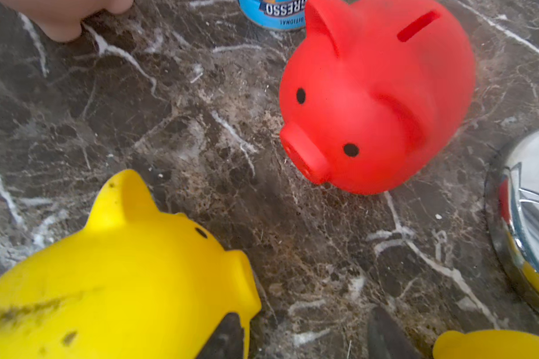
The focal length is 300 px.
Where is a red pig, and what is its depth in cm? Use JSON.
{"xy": [377, 92], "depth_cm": 13.1}
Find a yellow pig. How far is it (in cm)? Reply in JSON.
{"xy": [87, 308], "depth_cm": 10.2}
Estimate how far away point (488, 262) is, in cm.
21.0
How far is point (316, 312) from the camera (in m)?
0.19
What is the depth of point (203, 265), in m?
0.13
